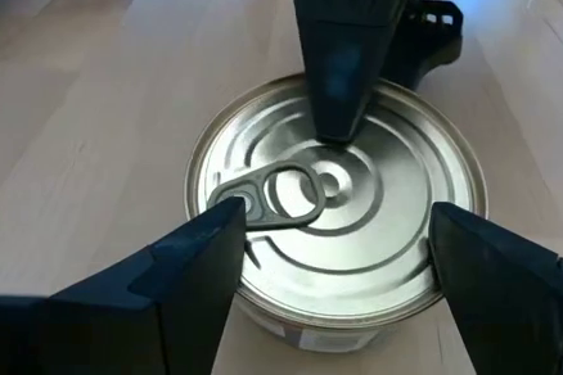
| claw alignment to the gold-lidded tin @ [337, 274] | 1mm to the left, 9mm down |
